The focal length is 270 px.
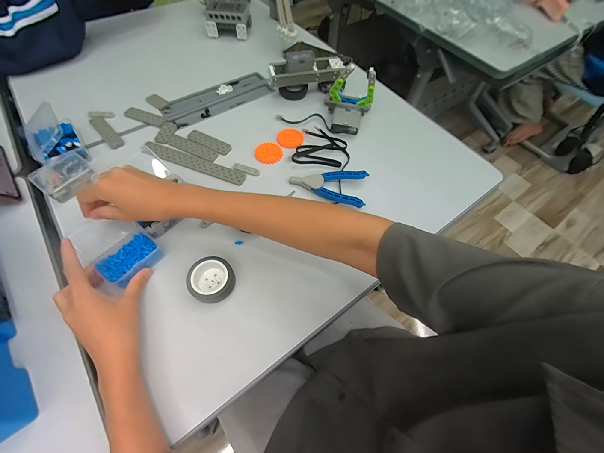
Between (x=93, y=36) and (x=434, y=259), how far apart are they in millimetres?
918

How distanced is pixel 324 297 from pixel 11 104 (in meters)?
0.75

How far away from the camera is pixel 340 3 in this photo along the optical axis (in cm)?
101.1

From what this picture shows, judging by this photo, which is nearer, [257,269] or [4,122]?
[257,269]

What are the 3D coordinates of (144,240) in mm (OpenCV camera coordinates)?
(-222, 20, 379)

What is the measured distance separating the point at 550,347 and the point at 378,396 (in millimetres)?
232

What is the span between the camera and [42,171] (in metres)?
0.43

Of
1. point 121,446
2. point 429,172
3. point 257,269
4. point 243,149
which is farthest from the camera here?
point 429,172

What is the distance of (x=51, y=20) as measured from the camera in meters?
0.56

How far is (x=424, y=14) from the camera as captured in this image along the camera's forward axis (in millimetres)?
772

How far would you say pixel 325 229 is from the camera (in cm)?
29.2

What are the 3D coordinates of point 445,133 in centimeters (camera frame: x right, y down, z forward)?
(29.4, -19.1, 55.0)

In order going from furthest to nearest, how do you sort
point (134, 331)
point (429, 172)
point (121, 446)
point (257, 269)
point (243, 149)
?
point (429, 172) > point (243, 149) > point (257, 269) > point (134, 331) > point (121, 446)

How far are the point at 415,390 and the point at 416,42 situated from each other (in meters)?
0.95

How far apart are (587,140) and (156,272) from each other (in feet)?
6.15

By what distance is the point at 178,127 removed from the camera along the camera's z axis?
0.53 metres

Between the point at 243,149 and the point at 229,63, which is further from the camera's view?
the point at 229,63

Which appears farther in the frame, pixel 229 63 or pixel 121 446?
pixel 229 63

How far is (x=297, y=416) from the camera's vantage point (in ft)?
1.33

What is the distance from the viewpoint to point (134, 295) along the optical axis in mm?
340

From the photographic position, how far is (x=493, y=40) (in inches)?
28.78

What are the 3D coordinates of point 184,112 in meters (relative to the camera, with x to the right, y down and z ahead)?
(-0.240, -0.234, 0.550)

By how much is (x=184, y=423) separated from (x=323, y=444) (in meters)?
0.18
